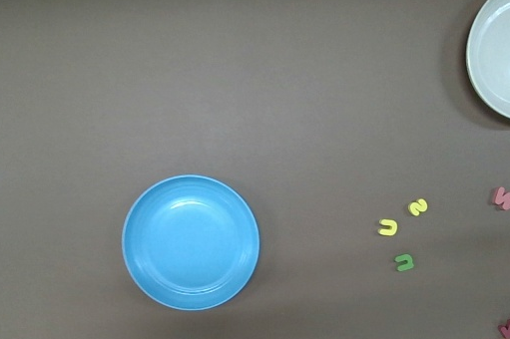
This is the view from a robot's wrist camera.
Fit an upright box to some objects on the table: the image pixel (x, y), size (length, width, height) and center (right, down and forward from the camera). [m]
blue plate: [190, 242], [0.192, 0.192, 0.019], [-0.093, 0.107, 0.553] m

